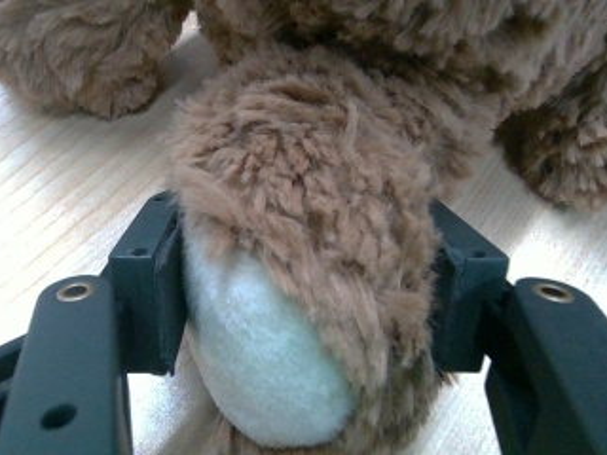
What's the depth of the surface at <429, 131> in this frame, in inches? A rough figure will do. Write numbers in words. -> Four inches.
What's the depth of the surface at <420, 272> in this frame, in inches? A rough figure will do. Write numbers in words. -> Three inches.
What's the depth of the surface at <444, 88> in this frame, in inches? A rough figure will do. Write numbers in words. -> Four inches.
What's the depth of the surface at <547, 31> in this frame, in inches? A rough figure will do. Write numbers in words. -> Four inches.
